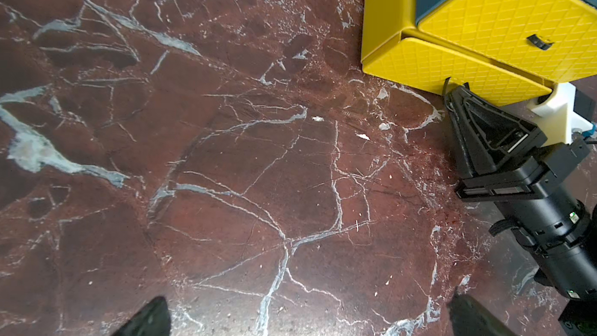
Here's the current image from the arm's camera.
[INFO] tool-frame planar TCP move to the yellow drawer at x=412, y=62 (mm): right by 92 / up by 33
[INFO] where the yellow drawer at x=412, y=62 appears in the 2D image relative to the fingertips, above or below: above
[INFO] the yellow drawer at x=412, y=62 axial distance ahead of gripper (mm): 200
